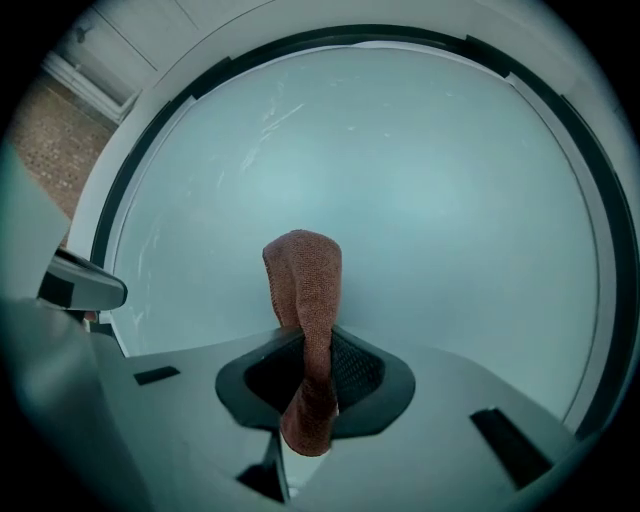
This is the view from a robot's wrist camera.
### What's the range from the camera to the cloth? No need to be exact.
The cloth sits 3 inches from the camera.

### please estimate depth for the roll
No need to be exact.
I don't see the roll anywhere in the frame.

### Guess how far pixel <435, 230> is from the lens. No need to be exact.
Pixel <435, 230> has a depth from the camera of 5 inches.

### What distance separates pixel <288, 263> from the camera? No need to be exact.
From the lens, pixel <288, 263> is about 4 inches away.

